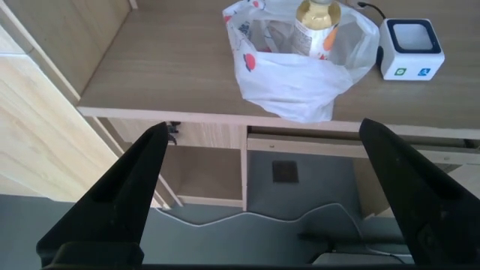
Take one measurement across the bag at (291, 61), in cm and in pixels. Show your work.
Physical size ~ 26.4 cm
Opposite edges: (234, 61), (375, 61)
Size in the image = 375 - 234 = 141 px
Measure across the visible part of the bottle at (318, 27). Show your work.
Physical size ~ 6.6 cm
Opposite edges: (295, 22), (336, 32)
Size in the image = sqrt((336 - 295)**2 + (32 - 22)**2) = 42 px
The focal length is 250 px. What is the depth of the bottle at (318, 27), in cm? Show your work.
Depth = focal length * physical size / size in the image = 250 * 6.6 / 42 = 39.3 cm
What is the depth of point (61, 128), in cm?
54.3
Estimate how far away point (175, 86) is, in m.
0.485
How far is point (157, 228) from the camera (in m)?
1.033
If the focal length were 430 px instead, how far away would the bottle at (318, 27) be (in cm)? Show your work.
Depth = focal length * physical size / size in the image = 430 * 6.6 / 42 = 67.6 cm
